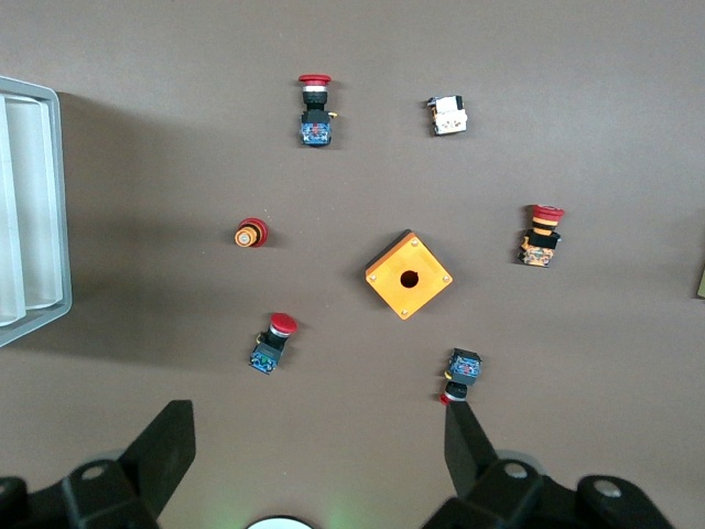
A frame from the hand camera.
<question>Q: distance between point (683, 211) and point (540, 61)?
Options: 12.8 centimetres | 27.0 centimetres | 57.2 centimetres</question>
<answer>27.0 centimetres</answer>
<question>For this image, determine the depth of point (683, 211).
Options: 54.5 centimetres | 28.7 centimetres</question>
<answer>54.5 centimetres</answer>
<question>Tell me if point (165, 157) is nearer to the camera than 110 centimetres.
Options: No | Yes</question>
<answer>Yes</answer>
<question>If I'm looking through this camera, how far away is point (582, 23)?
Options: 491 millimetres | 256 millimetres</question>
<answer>491 millimetres</answer>
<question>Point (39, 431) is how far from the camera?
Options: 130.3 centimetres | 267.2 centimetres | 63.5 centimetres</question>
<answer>63.5 centimetres</answer>
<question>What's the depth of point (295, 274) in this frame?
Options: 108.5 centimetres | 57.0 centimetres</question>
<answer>57.0 centimetres</answer>
